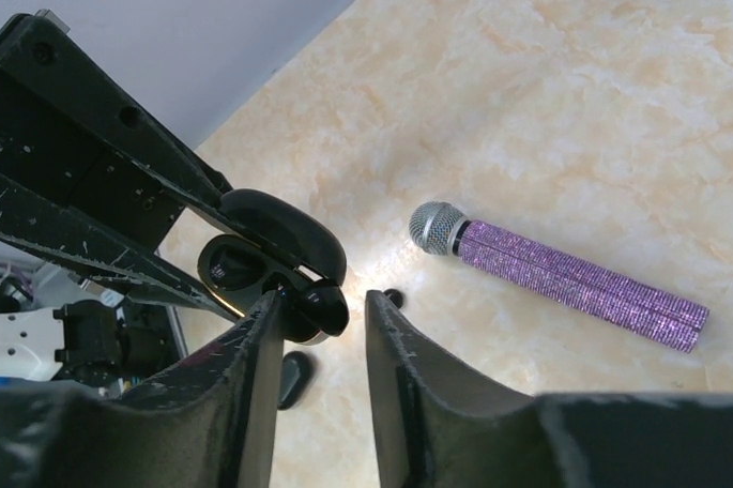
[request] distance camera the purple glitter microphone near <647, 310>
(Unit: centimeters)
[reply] about 33 centimeters
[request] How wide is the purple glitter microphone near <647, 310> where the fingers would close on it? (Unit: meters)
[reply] about 0.04 meters
